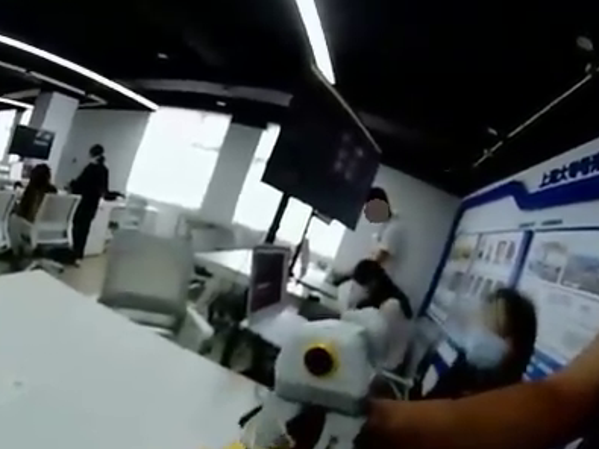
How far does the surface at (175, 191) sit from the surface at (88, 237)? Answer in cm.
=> 171.1 centimeters
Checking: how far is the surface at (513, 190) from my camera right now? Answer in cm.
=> 260.0 centimeters
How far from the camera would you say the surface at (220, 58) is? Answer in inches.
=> 132.1 inches
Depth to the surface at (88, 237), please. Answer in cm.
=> 335.4 centimeters
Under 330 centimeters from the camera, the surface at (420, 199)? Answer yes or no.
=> No
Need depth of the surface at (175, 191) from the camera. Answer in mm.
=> 4820 millimeters
